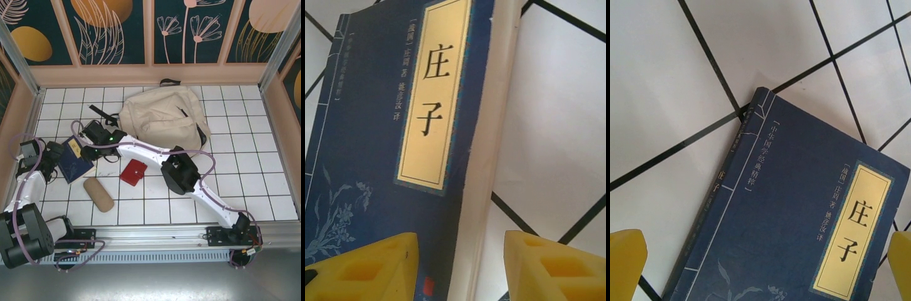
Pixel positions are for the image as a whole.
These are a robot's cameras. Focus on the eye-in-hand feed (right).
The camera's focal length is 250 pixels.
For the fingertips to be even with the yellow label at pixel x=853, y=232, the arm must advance 6.5cm.
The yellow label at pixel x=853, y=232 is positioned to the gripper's right.
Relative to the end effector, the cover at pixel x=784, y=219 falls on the right.
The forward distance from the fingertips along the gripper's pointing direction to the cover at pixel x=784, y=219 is 5.6cm.
